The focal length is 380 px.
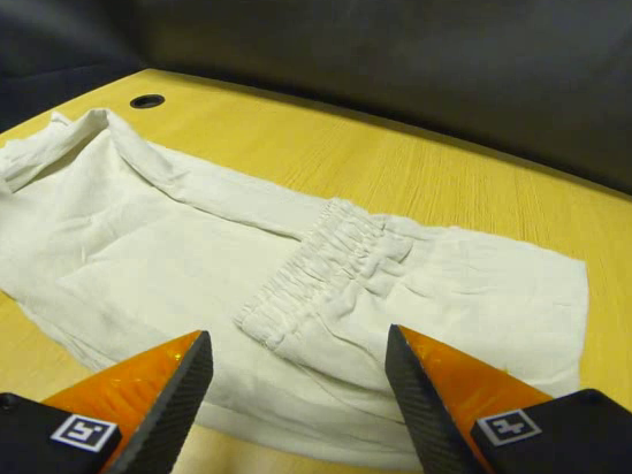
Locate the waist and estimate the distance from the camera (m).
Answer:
(326, 268), 0.245 m

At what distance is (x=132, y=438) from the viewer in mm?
73

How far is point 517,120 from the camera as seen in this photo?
0.418 meters

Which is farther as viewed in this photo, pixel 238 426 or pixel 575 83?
pixel 575 83

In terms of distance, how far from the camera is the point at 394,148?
46.0 cm

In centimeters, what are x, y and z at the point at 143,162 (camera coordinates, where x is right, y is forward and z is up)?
(-16.9, 32.5, 7.8)

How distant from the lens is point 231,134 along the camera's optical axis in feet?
1.502

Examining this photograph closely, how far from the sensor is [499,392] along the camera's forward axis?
96 mm

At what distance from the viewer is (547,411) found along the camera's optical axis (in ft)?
0.242

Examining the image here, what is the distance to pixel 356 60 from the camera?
1.438ft

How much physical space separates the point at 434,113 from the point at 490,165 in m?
0.113

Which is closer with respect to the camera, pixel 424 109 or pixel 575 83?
pixel 575 83

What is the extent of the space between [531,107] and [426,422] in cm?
46.1

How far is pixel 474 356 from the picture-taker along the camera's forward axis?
0.208 metres

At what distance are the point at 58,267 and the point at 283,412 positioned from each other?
20.4 cm

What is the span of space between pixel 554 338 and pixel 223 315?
23.0 cm

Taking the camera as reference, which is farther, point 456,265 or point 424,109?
point 424,109

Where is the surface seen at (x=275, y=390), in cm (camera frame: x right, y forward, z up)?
(-2.1, 19.4, -10.1)

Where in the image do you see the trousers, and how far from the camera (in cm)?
[158, 245], 27.2 cm
